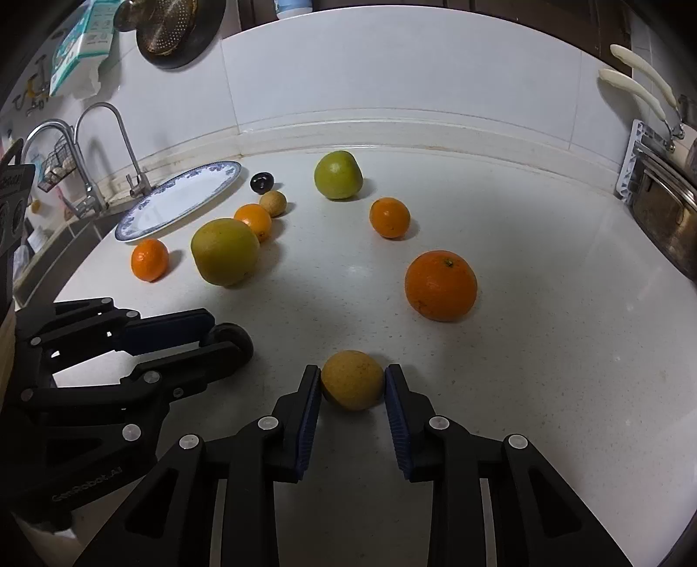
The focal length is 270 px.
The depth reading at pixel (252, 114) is 37.3 cm.
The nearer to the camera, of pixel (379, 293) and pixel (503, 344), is pixel (503, 344).
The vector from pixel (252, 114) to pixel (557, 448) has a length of 57.0 cm.
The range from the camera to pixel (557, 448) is 9.2 cm.
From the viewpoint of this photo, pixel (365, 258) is 19.5 cm away.
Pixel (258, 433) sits 7.1 cm from the camera.
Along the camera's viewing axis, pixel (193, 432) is 11.6 cm out.
